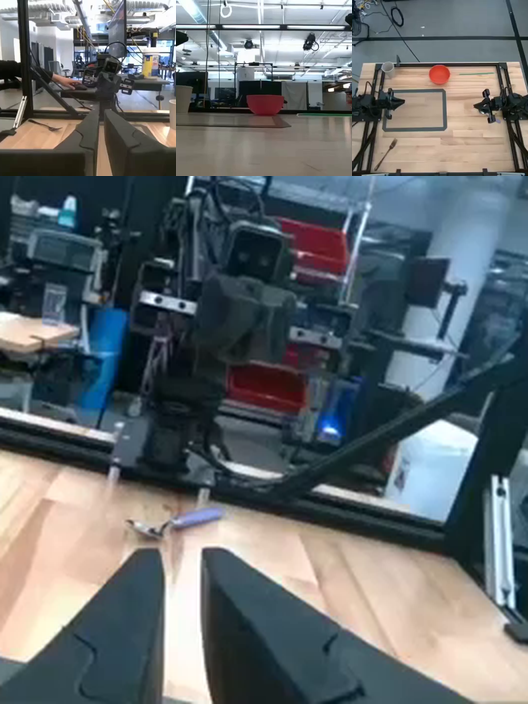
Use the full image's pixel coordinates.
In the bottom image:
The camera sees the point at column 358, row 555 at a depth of 74cm.
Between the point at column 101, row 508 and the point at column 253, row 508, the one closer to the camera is the point at column 101, row 508.
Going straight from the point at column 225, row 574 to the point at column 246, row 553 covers 56cm.
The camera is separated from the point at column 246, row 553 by 65cm.
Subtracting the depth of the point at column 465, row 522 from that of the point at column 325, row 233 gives 375cm.
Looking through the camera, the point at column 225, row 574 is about 9cm away.
